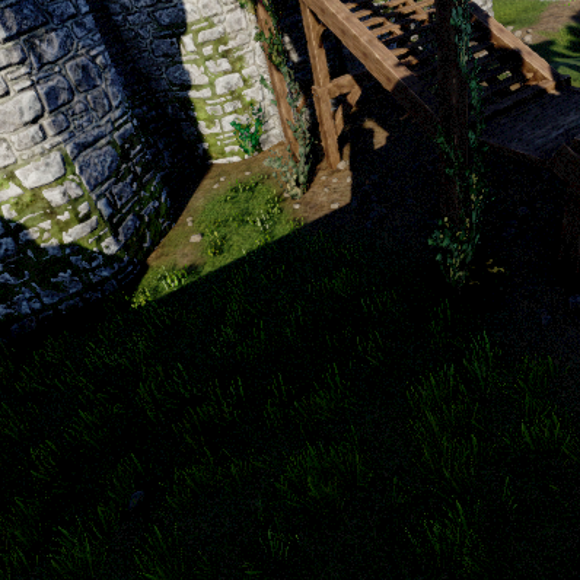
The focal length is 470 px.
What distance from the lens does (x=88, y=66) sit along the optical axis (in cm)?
1003

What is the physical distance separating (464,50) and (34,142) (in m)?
8.21

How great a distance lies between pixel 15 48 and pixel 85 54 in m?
1.81

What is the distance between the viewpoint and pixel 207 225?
13149mm

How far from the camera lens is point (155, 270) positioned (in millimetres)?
12027

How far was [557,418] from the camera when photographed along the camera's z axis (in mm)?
5885

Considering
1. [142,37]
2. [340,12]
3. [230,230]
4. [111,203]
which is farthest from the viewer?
[142,37]

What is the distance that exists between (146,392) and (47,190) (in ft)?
15.5

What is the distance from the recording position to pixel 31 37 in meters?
8.64

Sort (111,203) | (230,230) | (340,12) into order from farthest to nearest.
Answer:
(230,230), (111,203), (340,12)

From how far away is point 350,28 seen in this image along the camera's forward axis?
9.80 metres

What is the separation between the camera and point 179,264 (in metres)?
12.0

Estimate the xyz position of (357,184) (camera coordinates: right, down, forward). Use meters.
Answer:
(1.92, -3.07, 12.91)

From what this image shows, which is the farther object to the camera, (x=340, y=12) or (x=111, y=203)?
(x=111, y=203)

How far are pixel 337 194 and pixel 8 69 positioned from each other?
8115mm

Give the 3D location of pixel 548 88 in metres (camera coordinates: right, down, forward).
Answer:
(5.57, -4.37, 9.36)

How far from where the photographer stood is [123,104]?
36.7 ft

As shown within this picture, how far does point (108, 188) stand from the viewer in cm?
1095

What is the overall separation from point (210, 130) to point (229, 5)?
3.99 metres

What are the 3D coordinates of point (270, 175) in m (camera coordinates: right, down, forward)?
(-0.64, -3.76, 14.63)

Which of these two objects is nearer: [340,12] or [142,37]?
[340,12]

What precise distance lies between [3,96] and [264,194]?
707 centimetres

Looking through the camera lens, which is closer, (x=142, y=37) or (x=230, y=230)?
(x=230, y=230)
